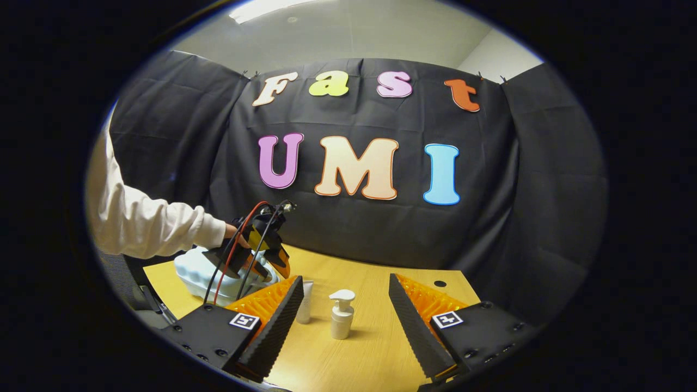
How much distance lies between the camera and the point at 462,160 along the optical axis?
2.177 feet

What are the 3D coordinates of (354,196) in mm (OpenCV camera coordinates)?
(20, -20, 732)

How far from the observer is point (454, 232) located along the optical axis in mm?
661

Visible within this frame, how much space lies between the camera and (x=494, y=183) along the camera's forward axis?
2.015 feet

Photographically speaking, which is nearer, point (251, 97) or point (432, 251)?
point (432, 251)

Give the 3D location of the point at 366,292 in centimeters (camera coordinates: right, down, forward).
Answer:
(6.0, 36.1, 52.5)

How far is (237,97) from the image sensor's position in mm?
888

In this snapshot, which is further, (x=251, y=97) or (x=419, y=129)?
(x=251, y=97)

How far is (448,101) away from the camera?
27.53 inches

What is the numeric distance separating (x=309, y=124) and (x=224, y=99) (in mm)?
803

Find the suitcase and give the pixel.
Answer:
(190, 271)

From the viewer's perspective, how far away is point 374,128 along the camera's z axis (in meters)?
0.768

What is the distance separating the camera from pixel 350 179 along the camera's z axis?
29.04 inches

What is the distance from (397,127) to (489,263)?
3.057 feet

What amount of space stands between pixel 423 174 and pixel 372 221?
0.325 metres

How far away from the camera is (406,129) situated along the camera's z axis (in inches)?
29.24

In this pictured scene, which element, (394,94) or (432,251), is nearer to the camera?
(432,251)

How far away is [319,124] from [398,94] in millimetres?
491
